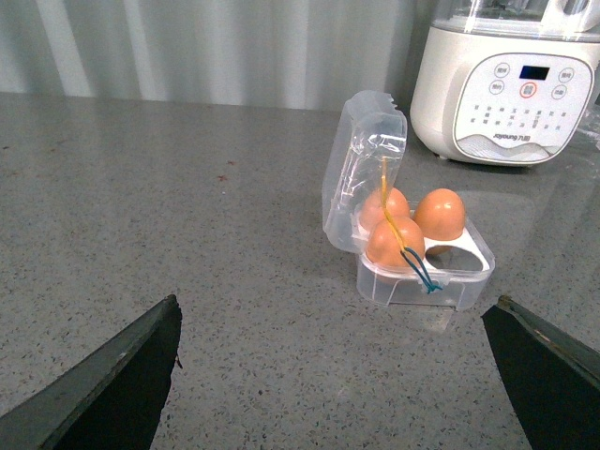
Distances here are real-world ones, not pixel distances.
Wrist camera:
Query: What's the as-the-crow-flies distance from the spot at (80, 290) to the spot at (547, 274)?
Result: Best guess: 14.9in.
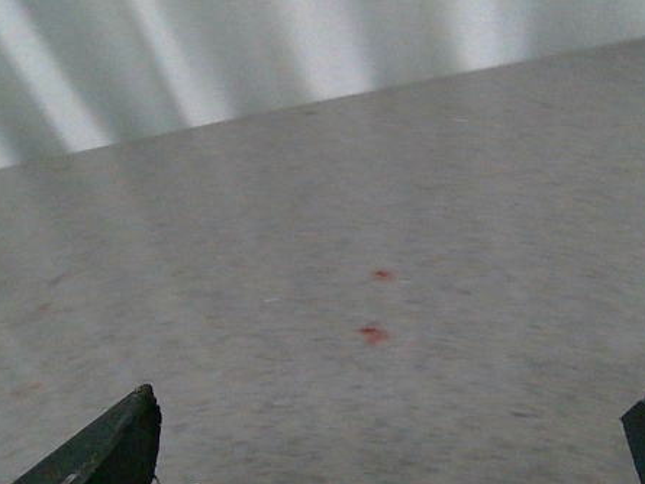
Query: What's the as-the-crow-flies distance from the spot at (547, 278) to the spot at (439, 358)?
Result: Best guess: 2.9in.
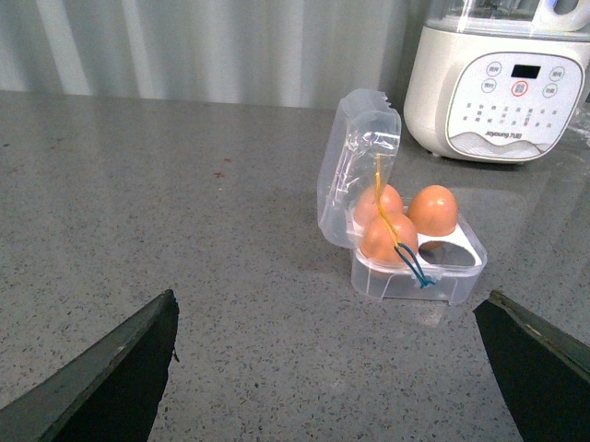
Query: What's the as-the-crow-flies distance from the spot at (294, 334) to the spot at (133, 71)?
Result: Best guess: 27.2in.
